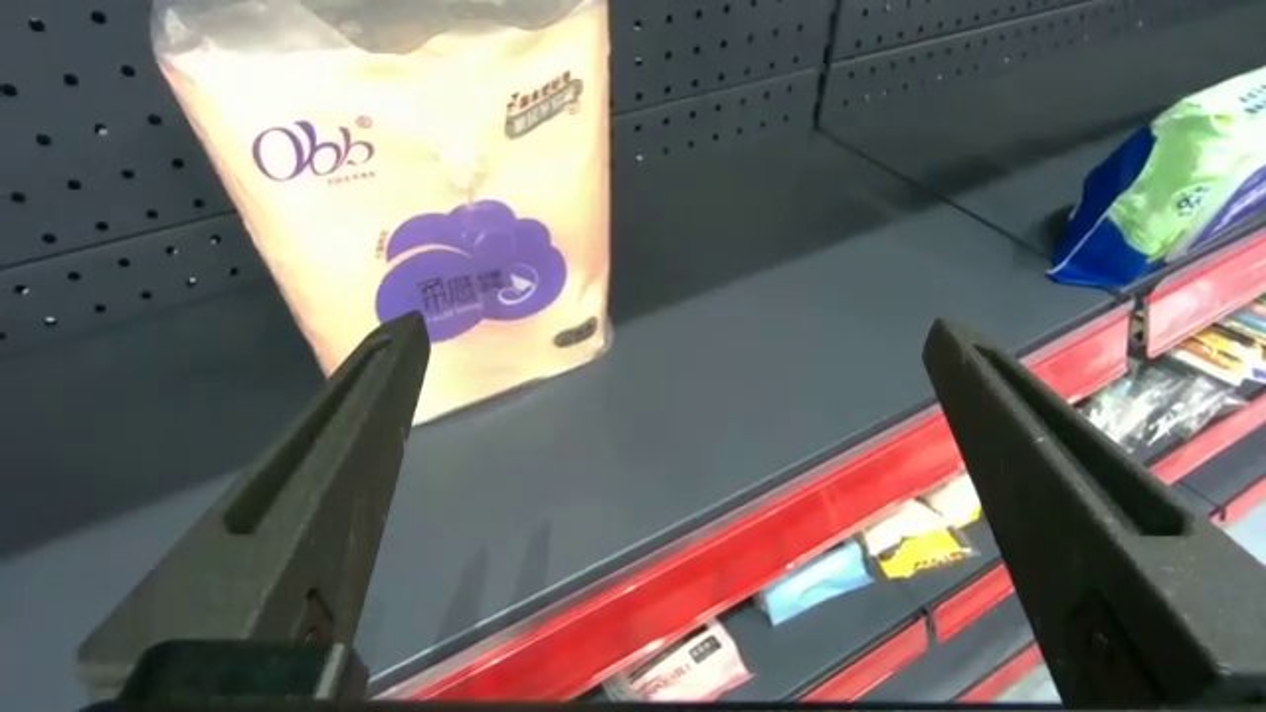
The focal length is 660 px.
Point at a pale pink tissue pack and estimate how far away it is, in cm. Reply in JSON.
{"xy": [398, 117], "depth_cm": 25.0}
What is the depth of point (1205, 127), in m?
0.336
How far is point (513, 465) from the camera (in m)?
0.335
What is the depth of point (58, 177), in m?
0.376
